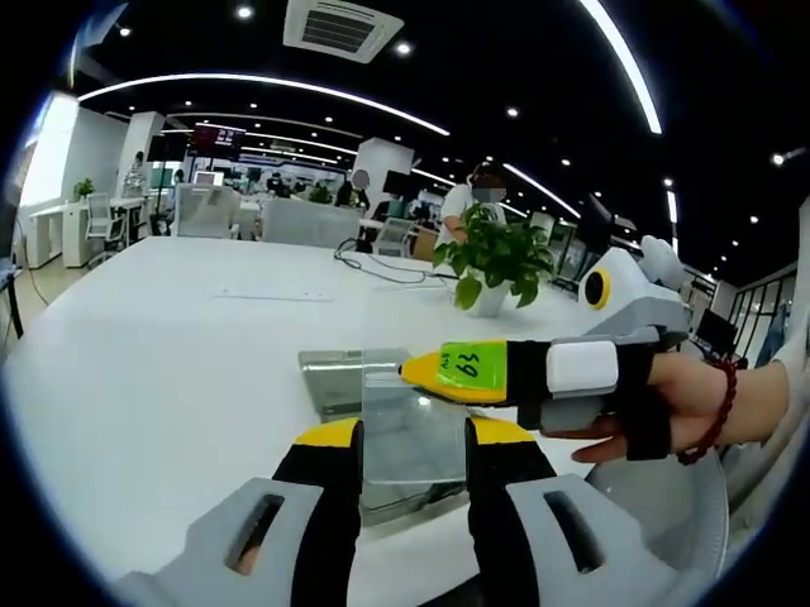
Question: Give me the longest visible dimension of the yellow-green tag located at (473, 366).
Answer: approximately 0.029 meters

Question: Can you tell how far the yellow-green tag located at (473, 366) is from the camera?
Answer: approximately 0.109 meters

